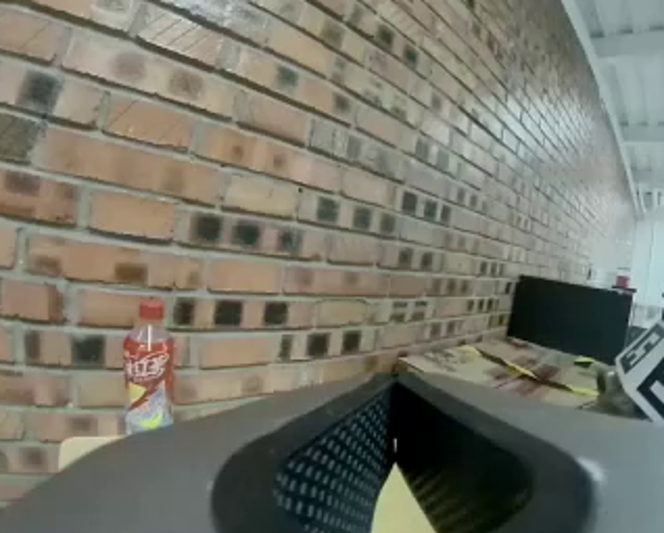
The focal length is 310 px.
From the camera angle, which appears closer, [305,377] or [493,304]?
[305,377]

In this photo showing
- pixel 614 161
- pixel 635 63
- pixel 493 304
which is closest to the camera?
pixel 493 304

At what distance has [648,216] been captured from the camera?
2.332 metres

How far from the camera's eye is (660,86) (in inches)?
52.48

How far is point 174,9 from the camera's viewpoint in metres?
0.330

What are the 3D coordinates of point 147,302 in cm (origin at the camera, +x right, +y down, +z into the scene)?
(-22.3, 4.5, 37.4)

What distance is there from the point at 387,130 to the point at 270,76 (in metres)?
0.242

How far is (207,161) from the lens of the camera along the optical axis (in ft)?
1.355

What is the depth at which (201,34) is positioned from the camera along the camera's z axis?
35.8 cm

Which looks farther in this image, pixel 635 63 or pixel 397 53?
pixel 635 63

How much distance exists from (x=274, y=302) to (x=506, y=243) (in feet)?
2.513

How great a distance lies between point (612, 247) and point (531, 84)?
2.448 m

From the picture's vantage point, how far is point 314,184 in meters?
0.506

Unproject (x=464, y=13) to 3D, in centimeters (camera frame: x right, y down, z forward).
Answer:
(30.5, -63.9, 59.4)

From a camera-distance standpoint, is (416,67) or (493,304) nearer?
(416,67)

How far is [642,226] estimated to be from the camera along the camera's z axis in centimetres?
239.1

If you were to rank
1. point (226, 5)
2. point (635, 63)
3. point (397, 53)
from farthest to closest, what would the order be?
point (635, 63) → point (397, 53) → point (226, 5)

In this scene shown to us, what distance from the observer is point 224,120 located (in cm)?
40.9

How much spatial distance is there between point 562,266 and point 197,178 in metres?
1.601

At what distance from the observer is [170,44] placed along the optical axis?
344 millimetres

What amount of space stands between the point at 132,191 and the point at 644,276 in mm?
4096

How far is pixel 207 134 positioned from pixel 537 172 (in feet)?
3.566

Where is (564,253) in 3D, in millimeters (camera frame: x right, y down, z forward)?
(1153, -38, 1301)
